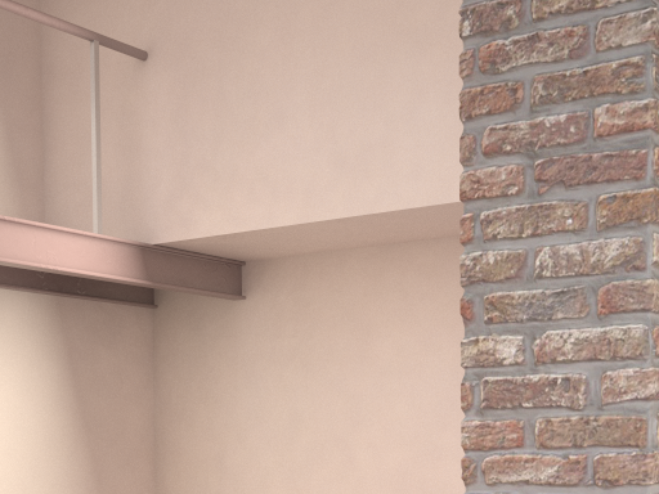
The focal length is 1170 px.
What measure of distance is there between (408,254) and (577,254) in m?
3.92

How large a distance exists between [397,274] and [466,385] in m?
3.84

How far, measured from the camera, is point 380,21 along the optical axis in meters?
5.47

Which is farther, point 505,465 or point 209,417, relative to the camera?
point 209,417

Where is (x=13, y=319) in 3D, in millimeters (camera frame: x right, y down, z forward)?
(-1641, 398, 6353)

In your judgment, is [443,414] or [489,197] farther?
[443,414]

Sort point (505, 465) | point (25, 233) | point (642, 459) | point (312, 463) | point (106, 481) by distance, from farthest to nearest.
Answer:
point (106, 481) → point (312, 463) → point (25, 233) → point (505, 465) → point (642, 459)

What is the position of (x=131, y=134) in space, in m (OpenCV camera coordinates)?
(-1.00, -0.54, 6.38)

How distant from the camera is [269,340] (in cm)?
654

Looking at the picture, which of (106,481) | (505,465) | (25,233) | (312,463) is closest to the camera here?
(505,465)

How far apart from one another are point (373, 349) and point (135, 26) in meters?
2.03

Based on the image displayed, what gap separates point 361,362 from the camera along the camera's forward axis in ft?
20.1

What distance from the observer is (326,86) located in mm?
5612

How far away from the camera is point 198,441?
678 cm

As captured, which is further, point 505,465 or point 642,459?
point 505,465

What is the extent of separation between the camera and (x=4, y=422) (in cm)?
621

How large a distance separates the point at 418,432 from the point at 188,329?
1.72 metres

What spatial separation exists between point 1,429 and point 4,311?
607mm

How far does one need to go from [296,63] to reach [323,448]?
1947mm

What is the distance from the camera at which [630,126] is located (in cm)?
210

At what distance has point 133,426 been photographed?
689cm

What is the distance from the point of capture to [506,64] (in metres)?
2.27

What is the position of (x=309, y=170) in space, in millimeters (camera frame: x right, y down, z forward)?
(-85, -337, 5614)
